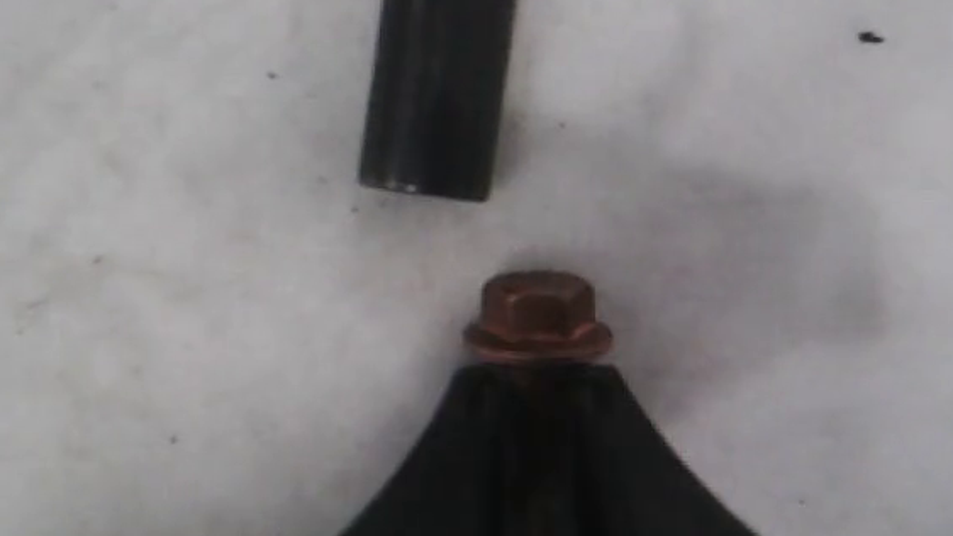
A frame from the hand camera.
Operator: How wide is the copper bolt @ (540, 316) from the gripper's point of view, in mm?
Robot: ~16 mm
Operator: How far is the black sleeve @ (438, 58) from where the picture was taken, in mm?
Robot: ~105 mm
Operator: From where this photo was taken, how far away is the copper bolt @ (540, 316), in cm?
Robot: ~11.1 cm
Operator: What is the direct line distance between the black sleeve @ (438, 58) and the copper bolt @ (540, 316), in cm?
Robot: ~3.6 cm
